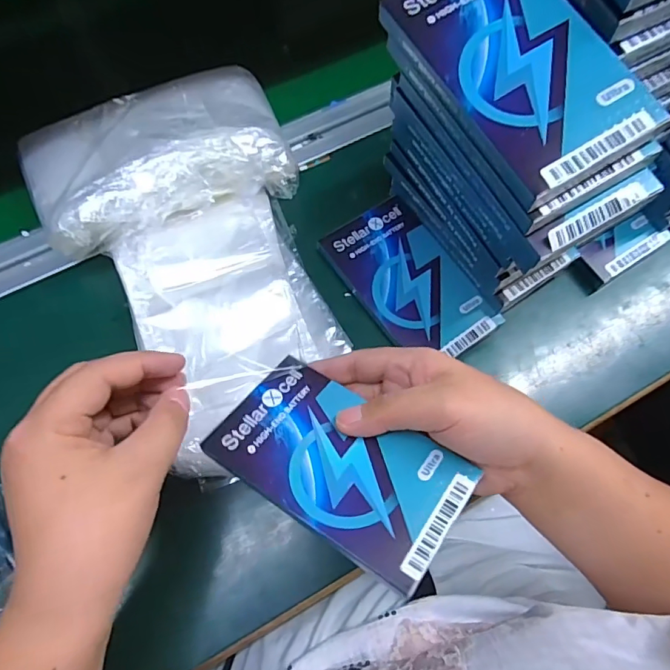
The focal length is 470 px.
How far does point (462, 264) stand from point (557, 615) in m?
0.24

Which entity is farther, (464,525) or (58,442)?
(464,525)

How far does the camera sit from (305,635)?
0.32 metres

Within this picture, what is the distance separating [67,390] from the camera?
0.695 feet

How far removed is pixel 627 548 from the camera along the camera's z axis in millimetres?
238

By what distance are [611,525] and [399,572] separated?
0.415ft

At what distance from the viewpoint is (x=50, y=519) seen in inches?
7.47

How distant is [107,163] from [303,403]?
0.23 m

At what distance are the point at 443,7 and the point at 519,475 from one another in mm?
241

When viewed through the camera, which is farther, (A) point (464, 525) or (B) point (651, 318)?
(A) point (464, 525)

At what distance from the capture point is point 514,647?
0.661 ft

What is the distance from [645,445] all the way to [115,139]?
0.67 meters

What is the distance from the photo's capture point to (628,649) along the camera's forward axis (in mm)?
191

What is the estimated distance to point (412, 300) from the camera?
353 mm

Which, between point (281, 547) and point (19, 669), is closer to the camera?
point (19, 669)

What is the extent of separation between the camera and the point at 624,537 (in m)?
0.24

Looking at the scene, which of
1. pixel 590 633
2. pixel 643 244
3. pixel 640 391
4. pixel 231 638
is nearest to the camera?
pixel 590 633

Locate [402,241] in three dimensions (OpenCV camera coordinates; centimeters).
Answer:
(5.4, -6.8, 37.3)

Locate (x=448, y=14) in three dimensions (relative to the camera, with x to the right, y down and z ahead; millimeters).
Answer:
(58, -156, 258)

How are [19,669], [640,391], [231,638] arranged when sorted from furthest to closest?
[640,391] → [231,638] → [19,669]

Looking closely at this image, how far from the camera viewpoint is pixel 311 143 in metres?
0.43

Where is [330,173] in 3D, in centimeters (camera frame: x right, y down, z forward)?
(-0.2, -13.0, 41.5)

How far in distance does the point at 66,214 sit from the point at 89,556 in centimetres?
23.4
